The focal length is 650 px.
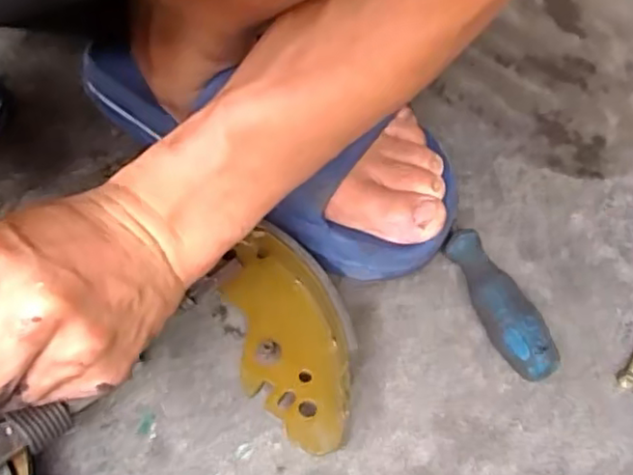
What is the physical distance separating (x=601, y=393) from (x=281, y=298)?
17.7cm

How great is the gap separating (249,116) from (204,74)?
0.10 m

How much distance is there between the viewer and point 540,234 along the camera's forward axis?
15.83 inches

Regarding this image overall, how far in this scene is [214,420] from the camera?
32.6 cm

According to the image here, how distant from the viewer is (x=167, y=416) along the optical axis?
32.9 cm

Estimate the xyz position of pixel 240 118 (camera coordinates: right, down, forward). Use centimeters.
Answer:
(-3.1, -4.9, 27.9)

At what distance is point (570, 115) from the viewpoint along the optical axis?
1.541 ft

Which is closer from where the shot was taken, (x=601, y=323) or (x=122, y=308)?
(x=122, y=308)

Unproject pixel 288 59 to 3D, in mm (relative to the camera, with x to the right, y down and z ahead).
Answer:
(-11, -74, 279)

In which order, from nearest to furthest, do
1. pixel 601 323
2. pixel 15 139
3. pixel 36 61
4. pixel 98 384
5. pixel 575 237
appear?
pixel 98 384
pixel 601 323
pixel 575 237
pixel 15 139
pixel 36 61

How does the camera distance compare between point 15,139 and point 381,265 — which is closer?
point 381,265

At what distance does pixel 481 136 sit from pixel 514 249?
102 millimetres

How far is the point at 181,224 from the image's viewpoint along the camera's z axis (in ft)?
0.93

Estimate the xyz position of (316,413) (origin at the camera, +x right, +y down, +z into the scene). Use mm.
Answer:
(0, 85, 305)

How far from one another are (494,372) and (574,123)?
21.6 cm

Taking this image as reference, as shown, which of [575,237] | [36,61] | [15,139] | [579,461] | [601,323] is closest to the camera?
[579,461]

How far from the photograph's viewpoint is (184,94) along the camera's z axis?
14.71 inches

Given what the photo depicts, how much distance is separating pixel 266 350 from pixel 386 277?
0.09 meters

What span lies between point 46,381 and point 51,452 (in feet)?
0.27

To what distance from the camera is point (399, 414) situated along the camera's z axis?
327mm

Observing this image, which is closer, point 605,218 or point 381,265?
point 381,265

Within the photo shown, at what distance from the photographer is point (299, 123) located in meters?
0.28

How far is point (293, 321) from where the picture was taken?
1.100ft
